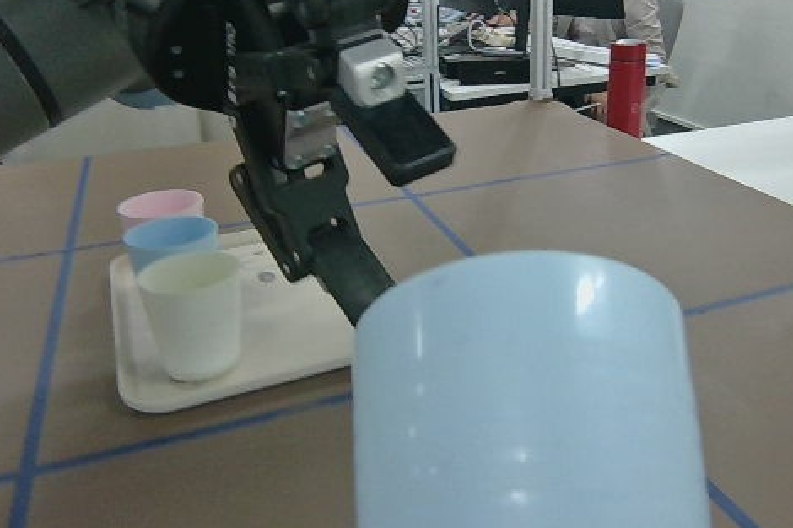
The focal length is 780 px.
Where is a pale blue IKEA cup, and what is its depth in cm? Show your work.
Pixel: (164, 237)
Endpoints: (129, 252), (217, 224)
Apparent size = sqrt((217 - 129)^2 + (252 - 224)^2) = 92 px
True size ≈ 7.6 cm
Depth = focal length * true size / apparent size = 780 * 7.6 / 92 = 64.4 cm
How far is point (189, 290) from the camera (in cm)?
62.8
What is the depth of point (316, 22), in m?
0.293
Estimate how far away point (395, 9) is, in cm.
37.1
